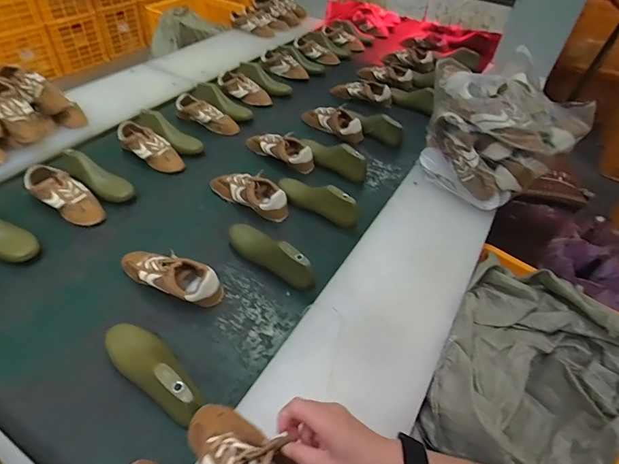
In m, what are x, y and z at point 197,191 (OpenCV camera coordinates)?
(-0.296, -0.107, 1.019)

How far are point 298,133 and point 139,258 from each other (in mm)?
767

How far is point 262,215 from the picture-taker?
950mm

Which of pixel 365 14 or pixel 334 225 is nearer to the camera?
pixel 334 225

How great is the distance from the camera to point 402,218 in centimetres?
94.7

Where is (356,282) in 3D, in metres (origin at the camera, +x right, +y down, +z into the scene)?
(0.095, 0.102, 0.780)

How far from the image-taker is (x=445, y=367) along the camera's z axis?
0.677 meters

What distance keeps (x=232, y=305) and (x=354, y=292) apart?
0.807ft

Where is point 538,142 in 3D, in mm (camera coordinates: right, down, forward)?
(531, -207, 891)

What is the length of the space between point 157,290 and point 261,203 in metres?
0.317

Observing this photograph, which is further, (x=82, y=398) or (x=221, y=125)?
(x=221, y=125)

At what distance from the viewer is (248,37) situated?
167.8 cm

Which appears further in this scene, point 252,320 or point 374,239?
point 374,239

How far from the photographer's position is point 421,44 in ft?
6.388

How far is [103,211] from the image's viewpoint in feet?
3.021

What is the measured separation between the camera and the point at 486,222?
3.090 feet

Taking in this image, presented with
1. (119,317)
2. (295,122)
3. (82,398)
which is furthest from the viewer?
(295,122)

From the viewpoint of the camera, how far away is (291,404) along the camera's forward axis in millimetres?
394

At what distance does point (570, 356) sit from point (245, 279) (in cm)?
67.8

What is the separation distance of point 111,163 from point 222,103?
417 millimetres

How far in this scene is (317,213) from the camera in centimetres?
97.8

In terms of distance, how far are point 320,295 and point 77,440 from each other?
1.498 ft

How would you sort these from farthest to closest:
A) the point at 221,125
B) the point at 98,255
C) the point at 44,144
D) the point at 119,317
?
the point at 221,125, the point at 44,144, the point at 98,255, the point at 119,317
